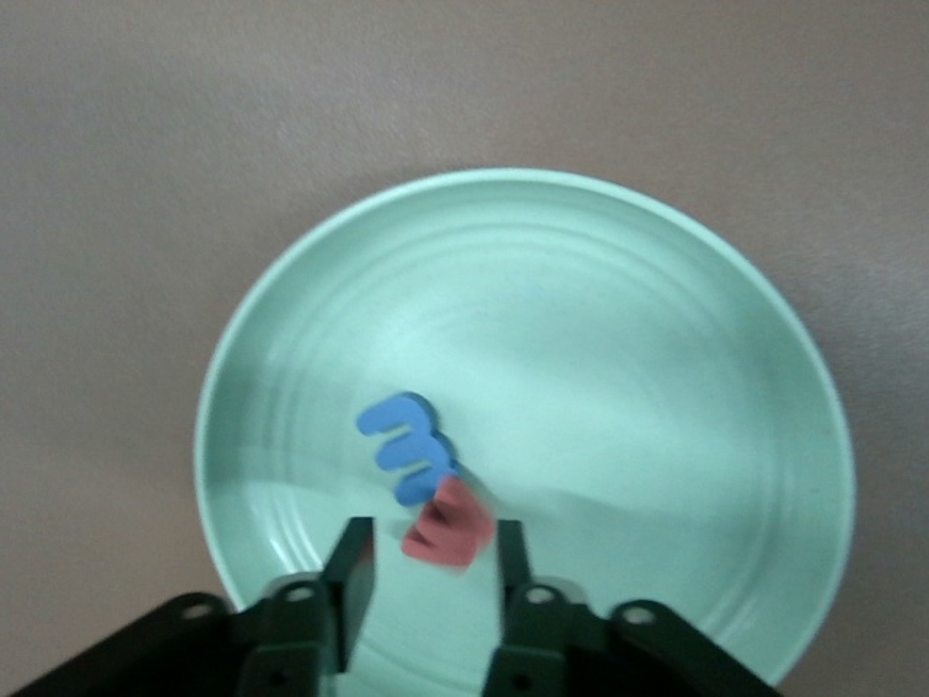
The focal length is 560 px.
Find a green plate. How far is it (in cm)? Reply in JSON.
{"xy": [653, 365], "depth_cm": 17.6}
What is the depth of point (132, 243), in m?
0.20
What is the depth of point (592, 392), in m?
0.18
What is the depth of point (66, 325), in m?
0.21
